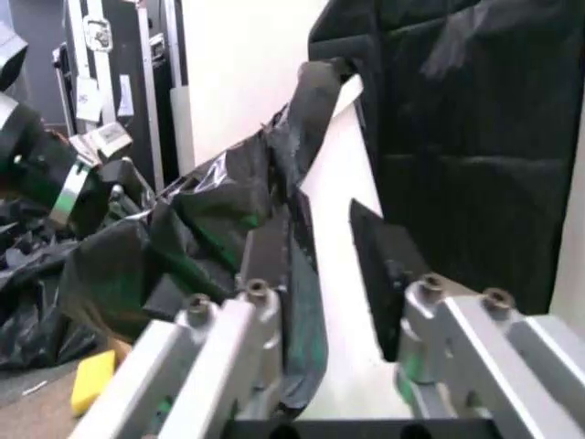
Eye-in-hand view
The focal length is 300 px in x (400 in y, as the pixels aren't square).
Q: How much farther off is the spot at x=20, y=360 than the spot at x=385, y=68 (m)? Roughly is fine.
A: 0.23 meters
Q: Camera distance of the spot at x=436, y=151 (m)? Roughly is fine.
A: 0.36 meters
Q: What distance separates the spot at x=526, y=66 from the camera (m)? Roughly is fine.
A: 0.27 meters
Q: Where along the depth axis is the spot at x=420, y=89, counting from the camera (m)? Roughly is fine.
A: 0.36 meters
Q: Compute the depth of the spot at x=443, y=165 in camera coordinates. Report lengths in m. Roughly is fine.
A: 0.35 meters
Q: How far back from the lens is the spot at x=461, y=192 (m)? Roughly is fine.
A: 0.34 meters
